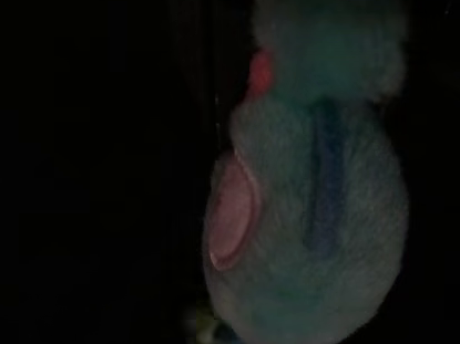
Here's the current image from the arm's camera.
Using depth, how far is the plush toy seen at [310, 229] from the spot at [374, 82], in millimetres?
24 millimetres

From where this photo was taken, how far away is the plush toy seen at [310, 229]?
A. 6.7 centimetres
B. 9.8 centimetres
A

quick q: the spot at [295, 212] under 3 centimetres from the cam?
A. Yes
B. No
B

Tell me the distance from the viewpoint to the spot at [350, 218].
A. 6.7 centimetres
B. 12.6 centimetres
A

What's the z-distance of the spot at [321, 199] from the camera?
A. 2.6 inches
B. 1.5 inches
A

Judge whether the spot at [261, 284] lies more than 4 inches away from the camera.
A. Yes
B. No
B

